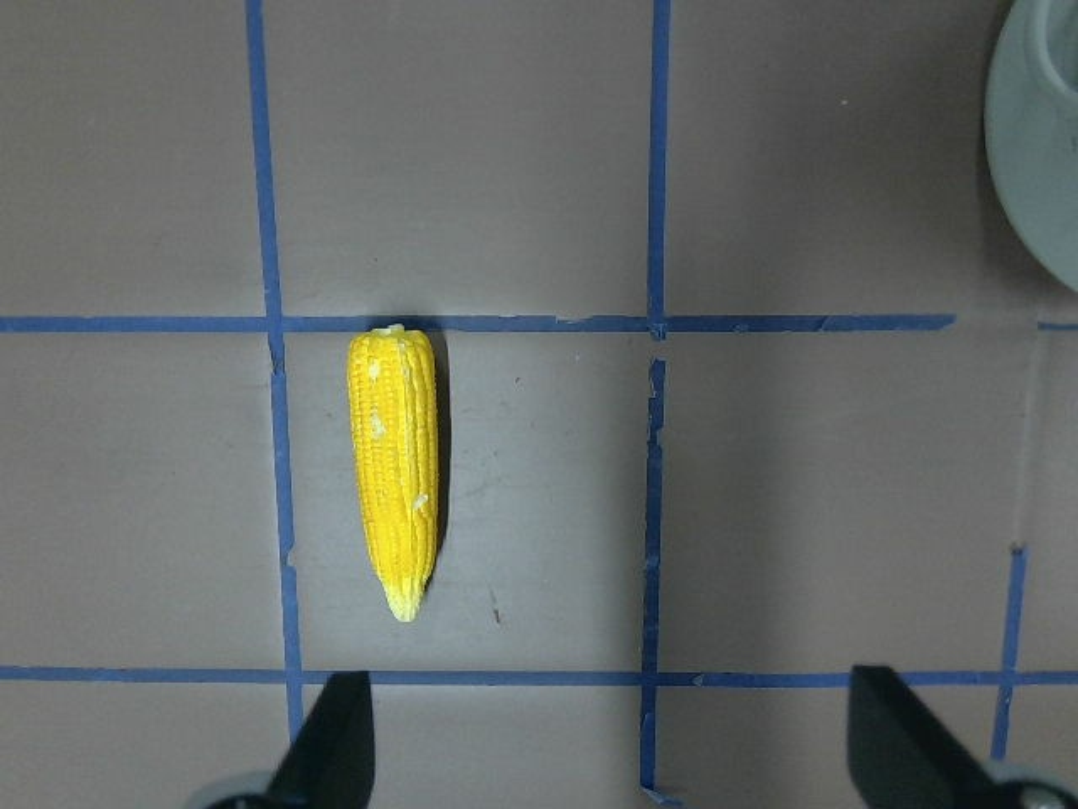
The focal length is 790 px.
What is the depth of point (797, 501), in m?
0.44
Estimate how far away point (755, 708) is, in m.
0.47
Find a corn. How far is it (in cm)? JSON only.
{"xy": [391, 361], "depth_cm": 38.9}
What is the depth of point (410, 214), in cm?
41.0
